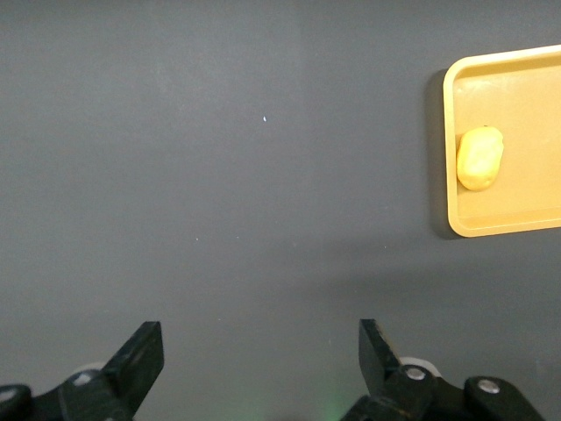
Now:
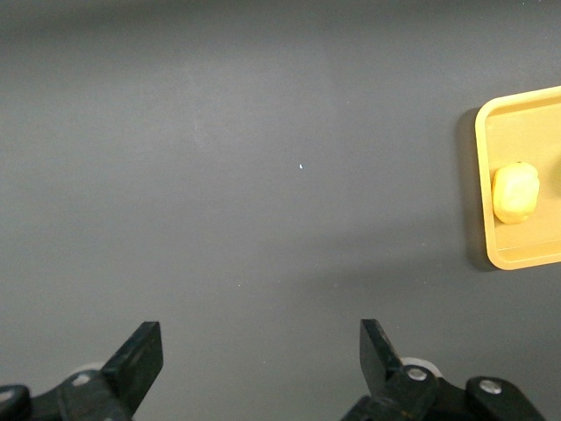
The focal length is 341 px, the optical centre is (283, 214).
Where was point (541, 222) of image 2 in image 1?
[504, 191]
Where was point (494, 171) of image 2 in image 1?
[460, 135]
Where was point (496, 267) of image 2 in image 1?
[458, 235]
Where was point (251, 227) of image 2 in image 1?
[210, 179]
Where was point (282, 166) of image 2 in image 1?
[245, 116]
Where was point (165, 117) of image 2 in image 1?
[126, 58]
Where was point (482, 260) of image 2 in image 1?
[444, 227]
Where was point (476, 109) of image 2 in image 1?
[446, 68]
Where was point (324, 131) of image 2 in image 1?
[290, 82]
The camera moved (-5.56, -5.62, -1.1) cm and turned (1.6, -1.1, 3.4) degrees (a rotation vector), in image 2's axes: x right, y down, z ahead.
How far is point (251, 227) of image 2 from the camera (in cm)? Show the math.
Match in image 1: (210, 179)
Lens distortion: small
Without the rotation = (210, 179) rotated by (-1.6, 1.1, -3.4) degrees = (215, 193)
Disparity in x = 215 - 251 = -36 px
Pixels from centre = 215 - 283 = -68 px
Depth = (focal length * move right - pixels from centre * move ahead) / disparity = (341 * (-5.56) - (-68) * (-1.1)) / (-36) = (-1895.96 - 74.8) / (-36) = -1970.76 / (-36) = 54.7 cm
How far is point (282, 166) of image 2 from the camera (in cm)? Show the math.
Match in image 1: (245, 116)
Lens distortion: small
Without the rotation = (245, 116) rotated by (-1.6, 1.1, -3.4) degrees = (246, 129)
Disparity in y = 129 - 166 = -37 px
Pixels from centre = 129 - 214 = -85 px
Depth = (focal length * move down - pixels from centre * move ahead) / disparity = (341 * (-5.62) - (-85) * (-1.1)) / (-37) = (-1916.42 - 93.5) / (-37) = -2009.92 / (-37) = 54.3 cm
